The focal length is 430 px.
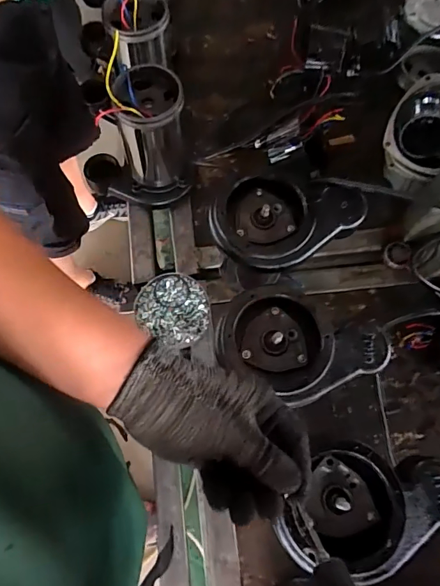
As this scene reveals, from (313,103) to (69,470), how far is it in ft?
1.873

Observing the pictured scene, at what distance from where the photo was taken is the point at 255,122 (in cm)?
72.8

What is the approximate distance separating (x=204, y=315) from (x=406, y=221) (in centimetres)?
31.9

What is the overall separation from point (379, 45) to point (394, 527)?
0.674 metres

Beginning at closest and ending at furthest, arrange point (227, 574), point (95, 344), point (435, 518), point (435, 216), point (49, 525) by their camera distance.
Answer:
point (49, 525)
point (95, 344)
point (435, 518)
point (227, 574)
point (435, 216)

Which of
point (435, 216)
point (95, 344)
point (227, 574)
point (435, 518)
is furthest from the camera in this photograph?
point (435, 216)

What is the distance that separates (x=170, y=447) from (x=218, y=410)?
45 millimetres

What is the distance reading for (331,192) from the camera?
48.9 cm

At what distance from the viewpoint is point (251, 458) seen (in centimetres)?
30.0

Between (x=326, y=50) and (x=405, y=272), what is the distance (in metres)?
0.363

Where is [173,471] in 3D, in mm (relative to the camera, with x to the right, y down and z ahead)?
(-62, 235, 570)

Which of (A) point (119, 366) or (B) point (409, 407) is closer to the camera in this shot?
(A) point (119, 366)

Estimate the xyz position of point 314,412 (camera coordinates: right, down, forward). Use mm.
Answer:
(123, 158, 584)

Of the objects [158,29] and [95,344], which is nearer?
[95,344]

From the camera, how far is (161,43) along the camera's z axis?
580mm

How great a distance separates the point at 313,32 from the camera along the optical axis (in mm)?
662

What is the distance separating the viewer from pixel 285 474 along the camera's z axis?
0.319m

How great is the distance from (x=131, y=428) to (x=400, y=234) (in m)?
0.501

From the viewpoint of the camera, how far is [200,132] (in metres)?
0.720

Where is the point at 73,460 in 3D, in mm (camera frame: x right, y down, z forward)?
(-100, 114, 289)

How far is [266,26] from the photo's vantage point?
0.789 m

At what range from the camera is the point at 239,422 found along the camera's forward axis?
302 mm
